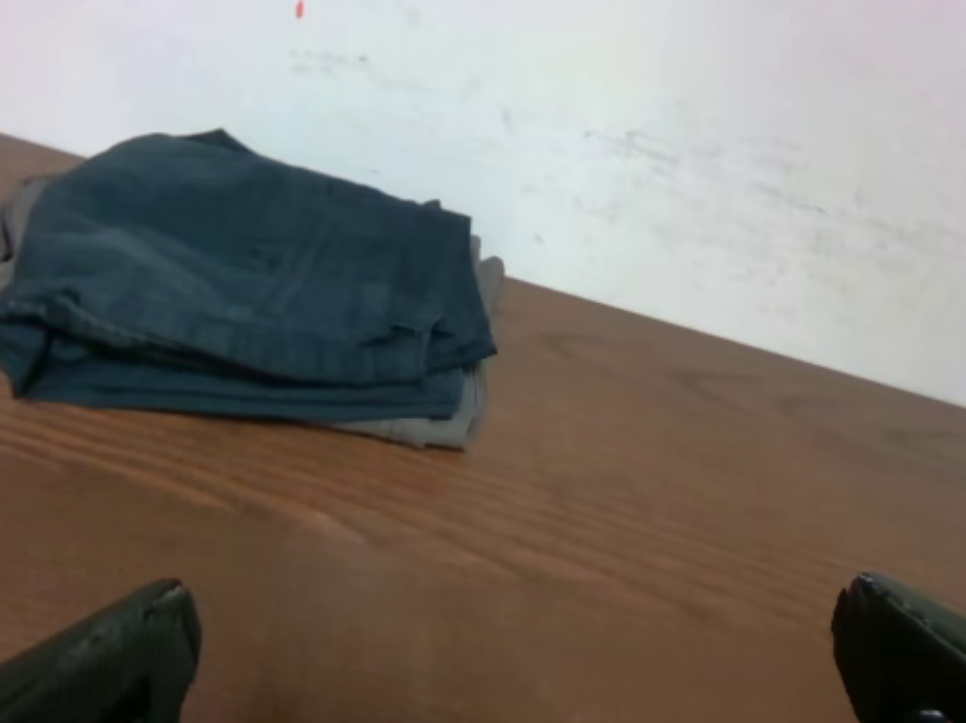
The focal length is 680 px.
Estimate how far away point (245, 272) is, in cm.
40.0
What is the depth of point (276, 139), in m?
0.549
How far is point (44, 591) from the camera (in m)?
0.249
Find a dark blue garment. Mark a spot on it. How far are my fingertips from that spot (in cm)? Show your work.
Where the fingertips would meet: at (512, 612), depth ≈ 9.5 cm
Dark blue garment: at (235, 286), depth ≈ 38.0 cm
Ahead = object depth - fingertip depth = 38.0 - 9.5 = 28.5 cm
Right of the fingertips ≈ -16.0 cm
Down from the fingertips ≈ -8.3 cm
Total distance = √(ahead² + right² + down²) = √(28.5² + (-16.0)² + (-8.3)²) = 33.7 cm
